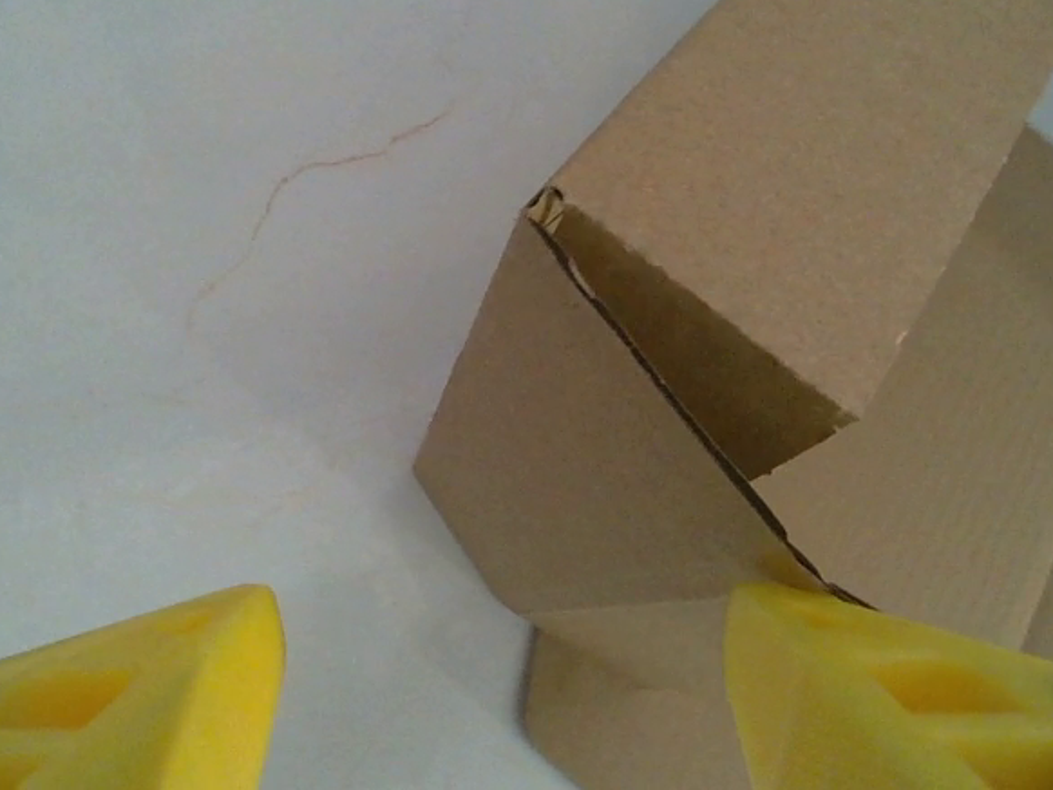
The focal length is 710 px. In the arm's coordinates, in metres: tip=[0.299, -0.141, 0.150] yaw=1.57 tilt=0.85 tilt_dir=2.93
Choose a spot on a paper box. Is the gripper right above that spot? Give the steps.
Paper box: pixel (780, 338)
Going straight down, the gripper lands at: (399, 628)
Gap right in the picture ~ 0.028 m
Gap up in the picture ~ 0.031 m
Picture right, in the arm's axes = (cos(yaw), sin(yaw)) = (cos(1.57), sin(1.57)) = (0.001, 1.000)
Picture up, in the arm's axes = (-sin(yaw), cos(yaw)) = (-1.000, 0.001)
Move = gap right * picture right + gap up * picture up = 0.028 * (0.001, 1.000) + 0.031 * (-1.000, 0.001) = (-0.031, 0.028) m
New position = tip + move = (0.299, -0.141) + (-0.031, 0.028) = (0.268, -0.113) m
Distance to move = sqrt((-0.031)**2 + 0.028**2) = 0.042 m
Lined up (within 0.02 m)? 0.042 >= 0.02, so no
